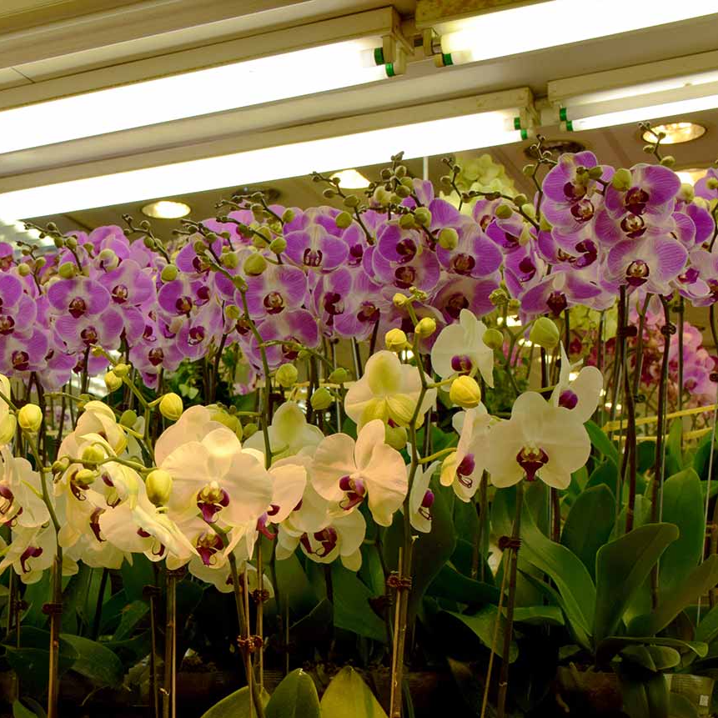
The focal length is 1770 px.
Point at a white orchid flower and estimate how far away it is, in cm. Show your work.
Pixel: (218, 480)
Edges: (162, 466), (272, 494)
Size in the image = sqrt((272 - 162)^2 + (494 - 466)^2) = 114 px
True size: about 9.5 cm
Depth = focal length * true size / size in the image = 1770 * 9.5 / 114 = 147.5 cm
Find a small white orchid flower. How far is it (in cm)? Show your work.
Pixel: (537, 444)
Edges: (485, 459), (587, 432)
Size in the image = sqrt((587 - 485)^2 + (459 - 432)^2) = 106 px
True size: about 9.3 cm
Depth = focal length * true size / size in the image = 1770 * 9.3 / 106 = 155.3 cm
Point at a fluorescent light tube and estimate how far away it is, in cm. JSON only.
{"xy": [74, 116], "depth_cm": 317.4}
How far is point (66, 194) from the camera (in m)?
3.681
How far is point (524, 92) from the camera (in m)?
3.073
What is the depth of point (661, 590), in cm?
190.6
